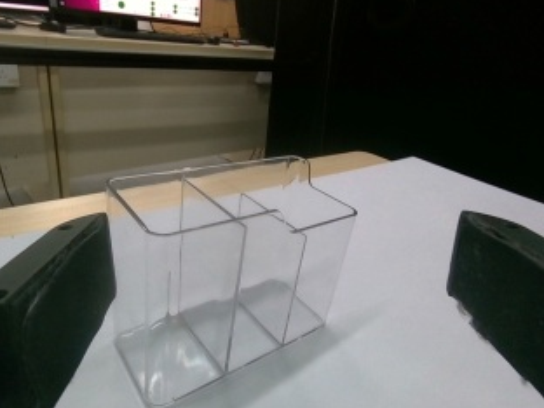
Compute the depth of the box at x=224, y=283 in camera coordinates. (Unit: inches)
=> 6.8 inches
How far into the scene is the spot at x=152, y=47, counting from the camera, in inches?
=> 53.6 inches
Report the depth value at the spot at x=37, y=319. (Unit: inches)
=> 2.4 inches
Distance from camera to the spot at x=450, y=346: does it exceed 4 inches? Write 1 for yes and 0 for no.
=> 1
Range to the spot at x=135, y=77, in inches?
=> 56.0 inches
Calculate the distance from the spot at x=135, y=77 to the box at x=224, y=283. (Unit: inches)
=> 57.0 inches
Please compare the spot at x=11, y=13 and the spot at x=483, y=387 and say which is nearer to the camera.
=> the spot at x=483, y=387
How far into the scene is the spot at x=164, y=140, counting from the camera, in inches?
=> 63.9 inches
